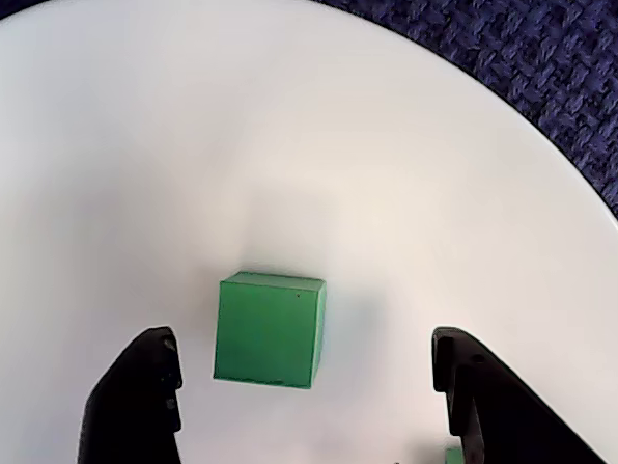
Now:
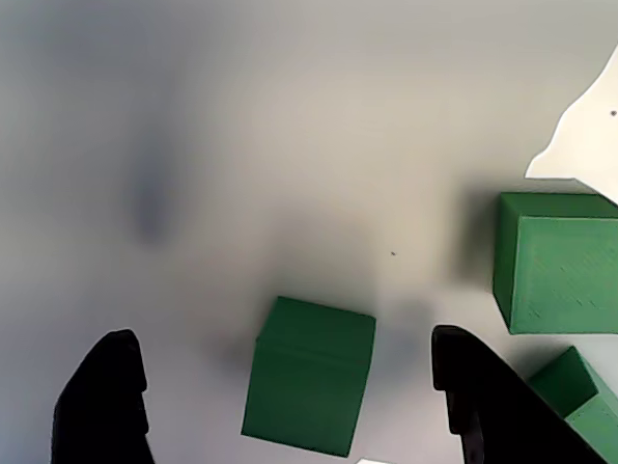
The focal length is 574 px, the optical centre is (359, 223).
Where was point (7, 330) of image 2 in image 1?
out of view
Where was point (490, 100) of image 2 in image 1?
[279, 430]
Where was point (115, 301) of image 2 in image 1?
out of view
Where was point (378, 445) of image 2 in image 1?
out of view
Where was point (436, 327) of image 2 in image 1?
on the gripper
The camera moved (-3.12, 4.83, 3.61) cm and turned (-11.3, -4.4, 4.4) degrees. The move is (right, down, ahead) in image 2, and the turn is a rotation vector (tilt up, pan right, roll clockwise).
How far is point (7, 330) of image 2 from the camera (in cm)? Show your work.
Same point in image 1: out of view, so can't triangulate
Depth by eye ≈ 12.0 cm
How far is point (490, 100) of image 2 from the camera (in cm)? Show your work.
Same point in image 1: (279, 430)
Lens distortion: too large to triangulate
Depth by eye ≈ 10.3 cm
